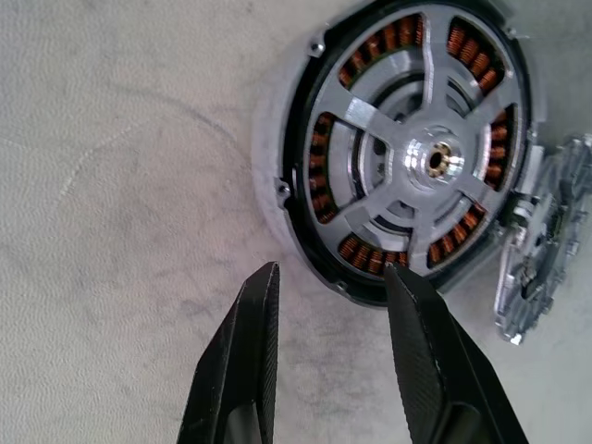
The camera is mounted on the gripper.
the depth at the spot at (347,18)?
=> Approximately 10.3 cm
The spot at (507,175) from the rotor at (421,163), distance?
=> Approximately 4.1 cm
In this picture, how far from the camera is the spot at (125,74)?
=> Approximately 11.2 cm
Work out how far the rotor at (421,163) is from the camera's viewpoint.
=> Approximately 12.1 cm
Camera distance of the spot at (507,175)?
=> Approximately 13.6 cm
